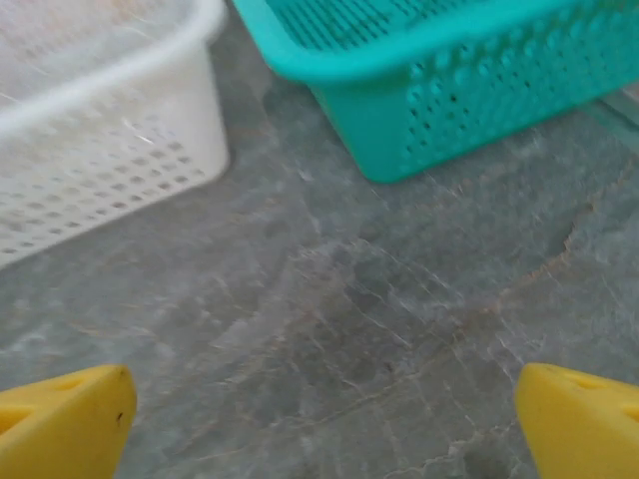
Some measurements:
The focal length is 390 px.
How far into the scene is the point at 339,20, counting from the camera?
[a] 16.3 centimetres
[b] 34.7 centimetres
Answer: b
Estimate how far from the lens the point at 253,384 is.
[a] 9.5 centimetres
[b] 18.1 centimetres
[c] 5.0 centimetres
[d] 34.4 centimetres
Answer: b
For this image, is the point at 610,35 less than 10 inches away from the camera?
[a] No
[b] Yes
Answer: b
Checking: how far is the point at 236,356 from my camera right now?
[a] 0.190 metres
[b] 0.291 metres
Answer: a
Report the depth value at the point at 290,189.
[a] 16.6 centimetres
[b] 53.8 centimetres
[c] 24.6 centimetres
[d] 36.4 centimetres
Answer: c
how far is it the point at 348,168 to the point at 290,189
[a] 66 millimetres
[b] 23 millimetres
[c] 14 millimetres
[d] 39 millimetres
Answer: d
